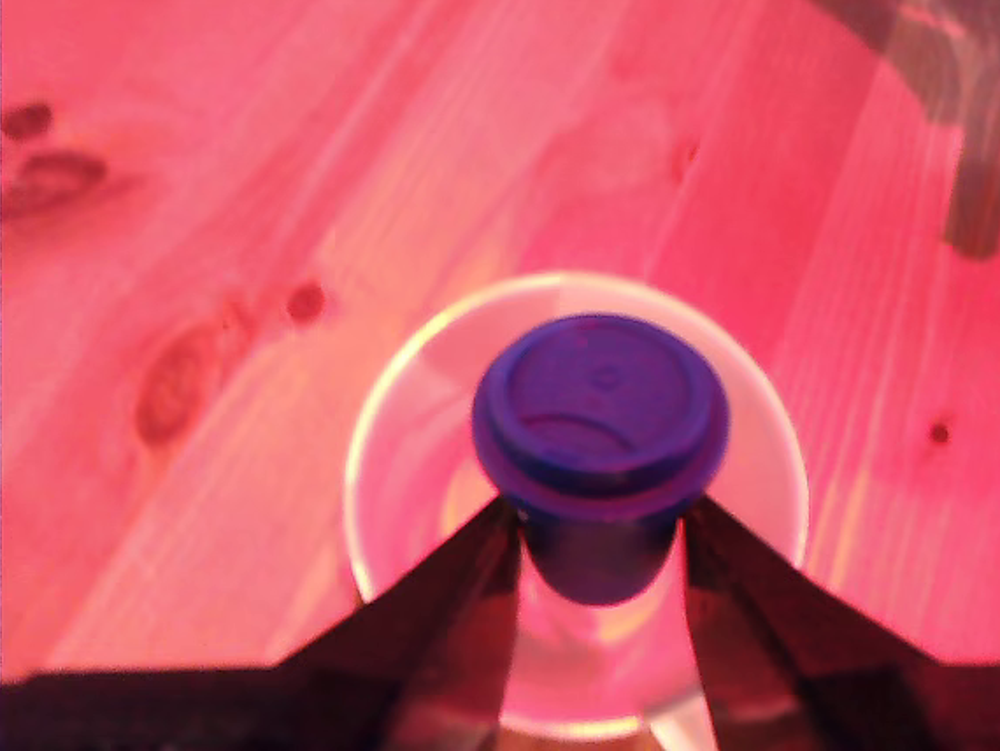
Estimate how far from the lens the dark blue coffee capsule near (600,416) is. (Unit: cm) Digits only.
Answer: 9.6
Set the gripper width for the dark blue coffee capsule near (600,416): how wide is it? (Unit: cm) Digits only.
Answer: 2.9
